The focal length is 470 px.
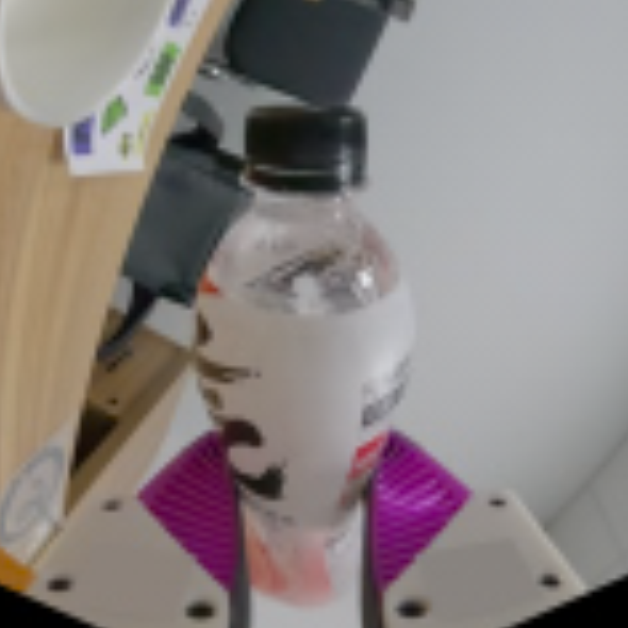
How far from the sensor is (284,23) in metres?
1.06

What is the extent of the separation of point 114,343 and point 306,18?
0.98 m

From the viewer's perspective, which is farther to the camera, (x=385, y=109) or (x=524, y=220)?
(x=524, y=220)

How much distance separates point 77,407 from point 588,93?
1.73 metres

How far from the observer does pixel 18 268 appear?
0.924 feet

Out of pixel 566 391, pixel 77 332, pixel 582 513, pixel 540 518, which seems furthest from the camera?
pixel 540 518

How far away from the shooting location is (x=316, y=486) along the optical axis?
11.2cm

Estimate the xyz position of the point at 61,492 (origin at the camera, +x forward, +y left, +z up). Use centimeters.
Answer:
(59.2, 37.5, -28.5)

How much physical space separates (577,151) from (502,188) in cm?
32.8

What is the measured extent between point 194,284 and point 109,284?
61.0 centimetres

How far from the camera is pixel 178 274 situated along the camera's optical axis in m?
1.05

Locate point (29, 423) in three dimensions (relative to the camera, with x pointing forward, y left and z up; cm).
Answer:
(40.1, 28.6, -12.1)

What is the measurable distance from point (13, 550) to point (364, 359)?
24.94 inches

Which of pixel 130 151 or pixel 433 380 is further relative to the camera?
pixel 433 380

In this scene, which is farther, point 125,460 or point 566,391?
point 566,391

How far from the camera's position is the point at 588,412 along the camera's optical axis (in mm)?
1757

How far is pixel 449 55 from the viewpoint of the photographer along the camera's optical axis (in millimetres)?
1305

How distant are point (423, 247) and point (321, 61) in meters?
0.71

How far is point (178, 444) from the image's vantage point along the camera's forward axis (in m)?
1.66

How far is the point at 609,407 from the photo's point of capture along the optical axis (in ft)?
5.72

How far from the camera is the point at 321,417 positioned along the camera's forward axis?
97 mm

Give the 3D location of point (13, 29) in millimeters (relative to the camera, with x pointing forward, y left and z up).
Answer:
(134, 126, 112)

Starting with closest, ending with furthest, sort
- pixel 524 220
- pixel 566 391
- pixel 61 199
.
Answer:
1. pixel 61 199
2. pixel 524 220
3. pixel 566 391
